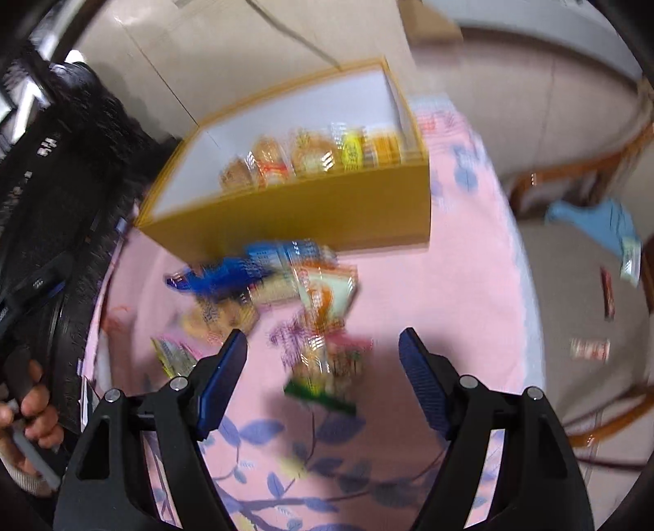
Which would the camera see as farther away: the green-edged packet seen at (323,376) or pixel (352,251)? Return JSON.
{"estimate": "pixel (352,251)"}

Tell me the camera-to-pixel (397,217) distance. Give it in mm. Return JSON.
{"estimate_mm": 204}

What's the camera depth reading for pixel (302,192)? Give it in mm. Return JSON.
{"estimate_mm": 183}

